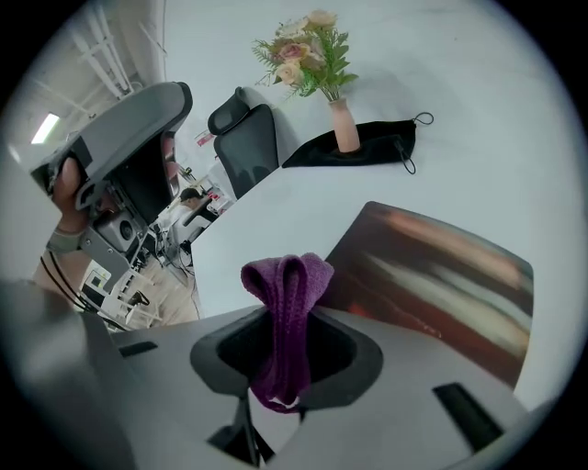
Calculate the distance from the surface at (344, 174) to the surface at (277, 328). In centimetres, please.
27.9 cm
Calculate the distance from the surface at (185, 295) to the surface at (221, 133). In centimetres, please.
200.2 cm
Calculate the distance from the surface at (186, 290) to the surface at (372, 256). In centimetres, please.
227.7 cm
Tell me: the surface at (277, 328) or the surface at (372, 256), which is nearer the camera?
The surface at (277, 328)
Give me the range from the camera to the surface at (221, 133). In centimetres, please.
68.0 cm
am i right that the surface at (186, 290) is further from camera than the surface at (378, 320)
Yes
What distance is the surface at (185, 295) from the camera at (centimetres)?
156.7 cm
